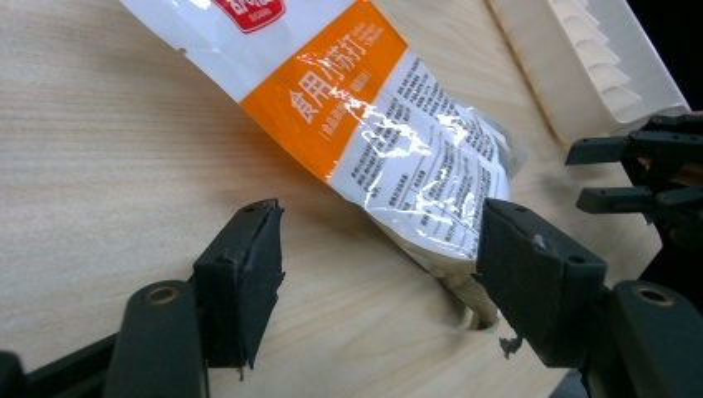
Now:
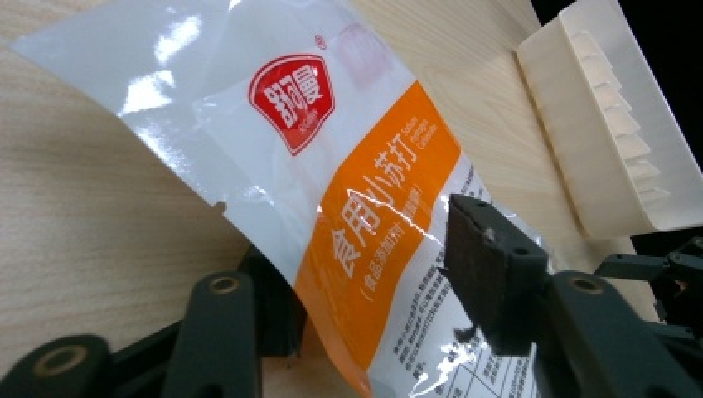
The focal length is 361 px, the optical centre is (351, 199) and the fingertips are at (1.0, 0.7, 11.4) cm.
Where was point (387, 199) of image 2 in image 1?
[339, 76]
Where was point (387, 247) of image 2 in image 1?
[341, 108]
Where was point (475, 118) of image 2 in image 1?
[435, 37]
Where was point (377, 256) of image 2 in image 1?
[333, 114]
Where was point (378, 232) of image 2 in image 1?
[333, 98]
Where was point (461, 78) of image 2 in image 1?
[420, 3]
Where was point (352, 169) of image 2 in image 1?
[307, 56]
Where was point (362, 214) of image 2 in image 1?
[318, 86]
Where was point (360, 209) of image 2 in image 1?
[316, 82]
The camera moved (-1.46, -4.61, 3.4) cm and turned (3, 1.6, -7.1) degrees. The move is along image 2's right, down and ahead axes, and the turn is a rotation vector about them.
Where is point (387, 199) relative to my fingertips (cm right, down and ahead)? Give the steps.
Same point in image 1: (339, 76)
Lens distortion: small
With the camera's turn undone = (339, 76) rotated by (-3, -1.6, 7.1) degrees = (343, 95)
Shift in y = 95 - 199 = -104 px
Pixels from centre = 95 - 199 = -104 px
Depth = (focal length · move down - pixels from centre · move ahead) / shift = (361 · (-4.61) - (-104) · 3.4) / (-104) = (-1664.21 - (-353.6)) / (-104) = -1310.61 / (-104) = 12.6 cm
Right of the camera = (x - centre x) · depth / focal length = (387 - 351) · 12.6 / 361 = 1.3 cm
Down from the camera = (y - centre y) · depth / focal length = (199 - 199) · 12.6 / 361 = 0.0 cm
From the fingertips = (right, down, depth) - fingertips = (1.3, 0.0, 12.6) - (1.0, 0.7, 11.4) = (0.3, -0.7, 1.2) cm
Would the fingertips close on that exact spot? maybe
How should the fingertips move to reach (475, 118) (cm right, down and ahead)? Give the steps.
Same point in image 1: (435, 37)
Lens distortion: small
With the camera's turn undone = (435, 37) rotated by (-3, -1.6, 7.1) degrees = (440, 71)
Shift in y = 71 - 118 = -47 px
Pixels from centre = 71 - 199 = -128 px
Depth = (focal length · move down - pixels from centre · move ahead) / shift = (361 · (-4.61) - (-128) · 3.4) / (-47) = (-1664.21 - (-435.2)) / (-47) = -1229.01 / (-47) = 26.1 cm
Right of the camera = (x - centre x) · depth / focal length = (475 - 351) · 26.1 / 361 = 9.0 cm
Down from the camera = (y - centre y) · depth / focal length = (118 - 199) · 26.1 / 361 = -5.9 cm
From the fingertips = (right, down, depth) - fingertips = (9.0, -5.9, 26.1) - (1.0, 0.7, 11.4) = (8.0, -6.6, 14.7) cm
Would the fingertips close on that exact spot? no
